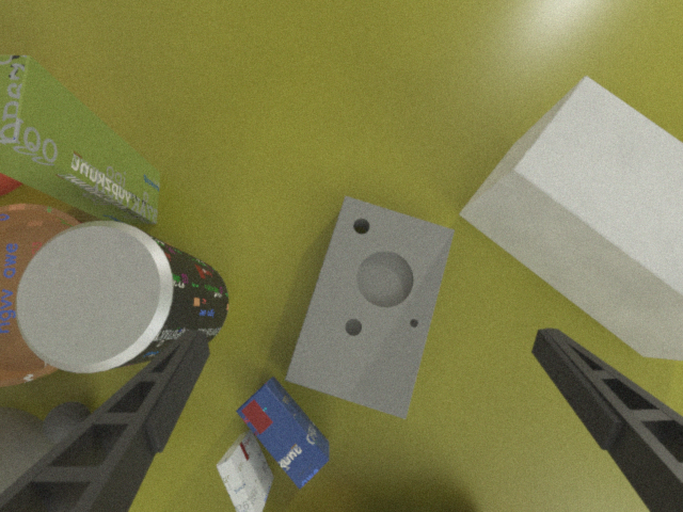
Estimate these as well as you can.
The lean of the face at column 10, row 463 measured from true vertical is 1 deg.
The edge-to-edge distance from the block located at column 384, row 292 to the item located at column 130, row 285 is 2 inches.
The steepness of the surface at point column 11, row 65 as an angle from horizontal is 0 deg.
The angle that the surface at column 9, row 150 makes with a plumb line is 0 deg.
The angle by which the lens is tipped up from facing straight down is 11 deg.
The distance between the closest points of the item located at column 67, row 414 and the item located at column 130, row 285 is 2 inches.
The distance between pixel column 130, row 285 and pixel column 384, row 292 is 6 inches.
